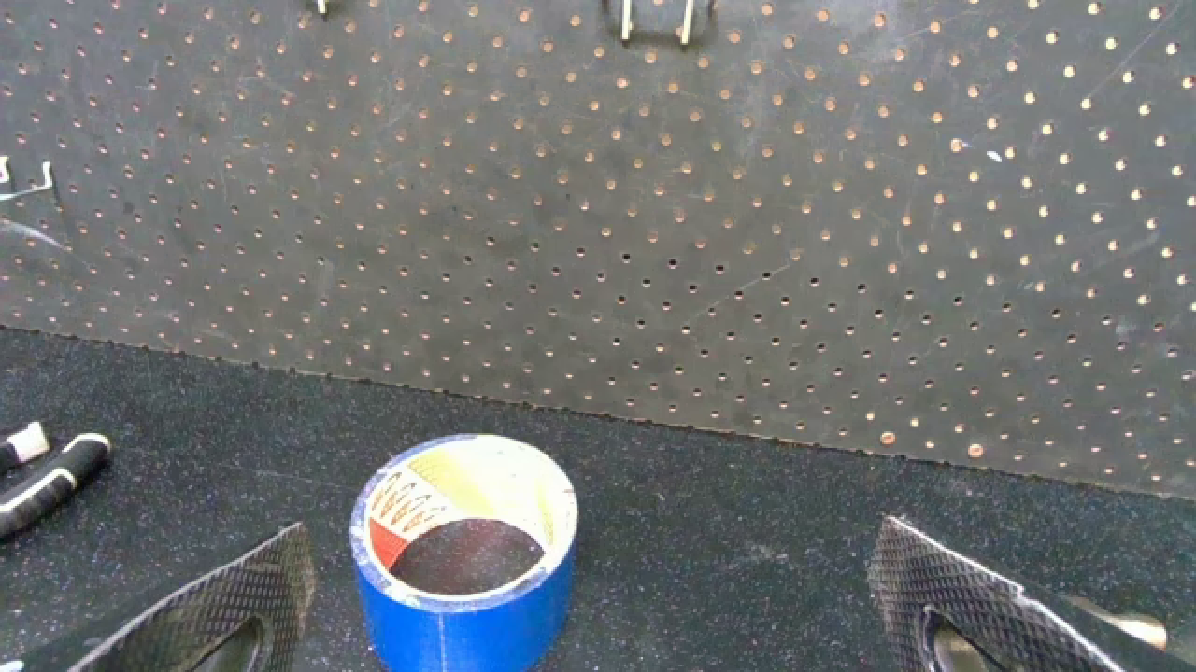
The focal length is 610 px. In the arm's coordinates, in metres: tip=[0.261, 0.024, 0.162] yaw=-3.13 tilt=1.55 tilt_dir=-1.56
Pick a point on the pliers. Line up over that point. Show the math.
Pliers: at (73, 467)
Going straight down, the gripper lands: below the image
Gap right in the image ≈ -0.245 m
Gap up in the image ≈ 0.152 m
Image right, in the arm's axes = (cos(yaw), sin(yaw)) = (cos(-3.13), sin(-3.13)) = (-1.000, -0.012)
Image up, in the arm's axes = (-sin(yaw), cos(yaw)) = (0.012, -1.000)
Move = gap right × image right + gap up × image up = -0.245 × (-1.000, -0.012) + 0.152 × (0.012, -1.000) = (0.247, -0.149) m
Goal = tip + move = (0.261, 0.024) + (0.247, -0.149) = (0.508, -0.125) m
Length of the move = √(0.247² + (-0.149)²) = 0.288 m
Lined up before moving (within 0.02 m)? 0.288 ≥ 0.02, so no
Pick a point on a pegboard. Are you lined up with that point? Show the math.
Pegboard: at (750, 223)
Going straight down, the gripper lands: below the image
Gap right in the image ≈ 0.083 m
Gap up in the image ≈ 0.252 m
Image right, in the arm's axes = (cos(yaw), sin(yaw)) = (cos(-3.13), sin(-3.13)) = (-1.000, -0.012)
Image up, in the arm's axes = (-sin(yaw), cos(yaw)) = (0.012, -1.000)
Move = gap right × image right + gap up × image up = 0.083 × (-1.000, -0.012) + 0.252 × (0.012, -1.000) = (-0.080, -0.253) m
Goal = tip + move = (0.261, 0.024) + (-0.080, -0.253) = (0.181, -0.229) m
Length of the move = √((-0.080)² + (-0.253)²) = 0.265 m
Lined up (within 0.02 m)? 0.265 ≥ 0.02, so no
